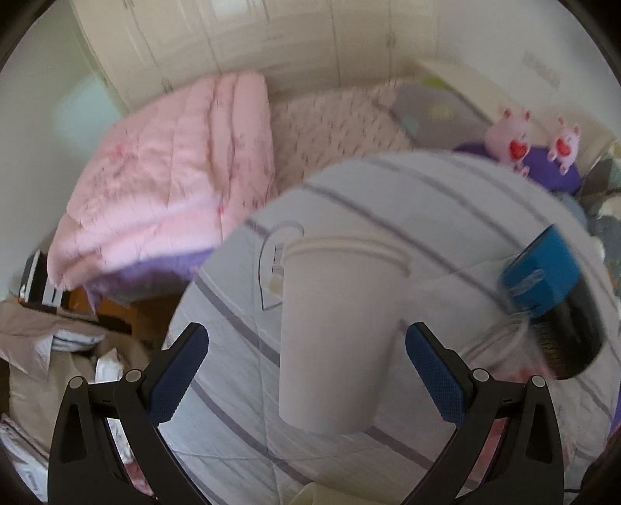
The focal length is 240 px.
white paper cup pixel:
334,330
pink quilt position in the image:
167,187
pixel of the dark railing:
not found
